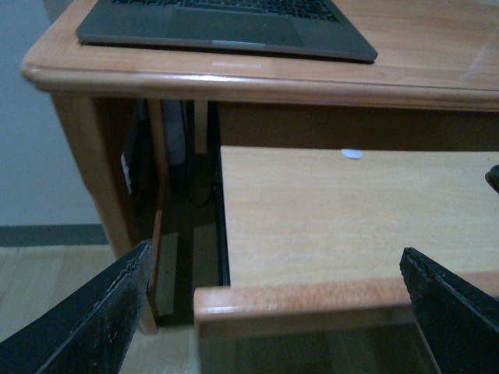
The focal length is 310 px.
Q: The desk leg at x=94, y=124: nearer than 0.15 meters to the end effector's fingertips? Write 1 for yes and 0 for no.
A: 0
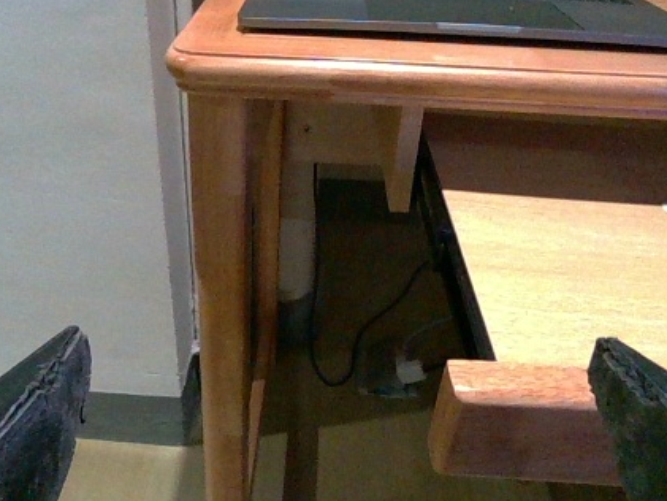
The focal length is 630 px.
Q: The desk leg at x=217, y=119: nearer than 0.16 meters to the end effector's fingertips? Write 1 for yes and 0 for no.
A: 0
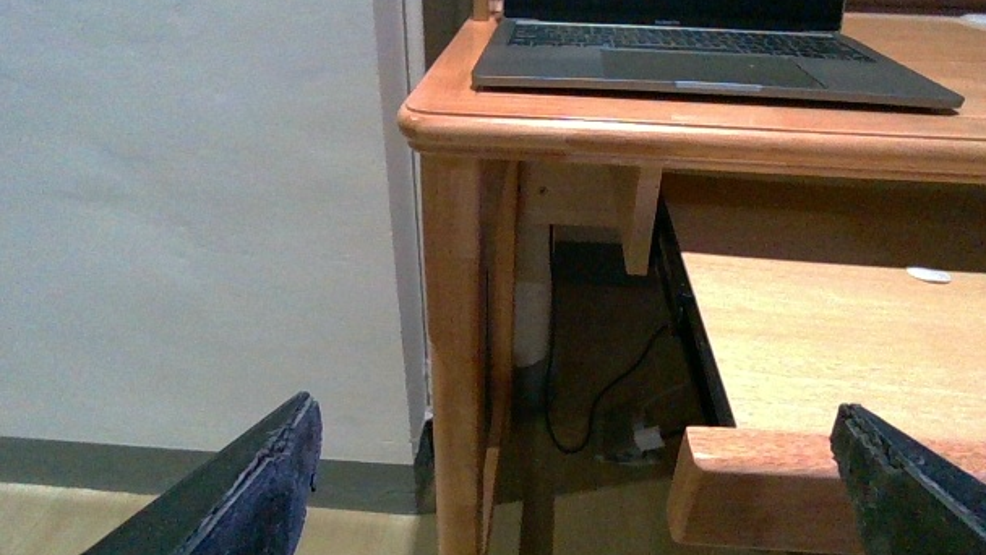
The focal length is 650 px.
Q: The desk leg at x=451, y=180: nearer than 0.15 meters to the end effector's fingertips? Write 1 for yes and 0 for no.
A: 0
